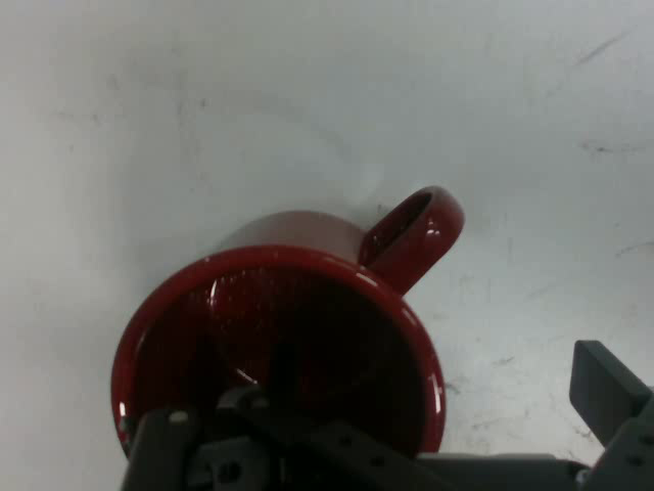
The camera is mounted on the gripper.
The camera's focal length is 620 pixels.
- Need depth of the handle at (x=415, y=234) from the camera. Report lengths in millimeters. A rough figure will do.
- About 193 millimetres
- please estimate depth for the point at (x=151, y=35)
Report lengths in millimeters. A rough figure will do.
- About 244 millimetres
- distance from camera to the point at (x=232, y=301) (millimeters)? A rough figure will do.
- About 268 millimetres
- Next: the point at (x=143, y=395) or the point at (x=48, y=74), which is closer to the camera?
- The point at (x=143, y=395)
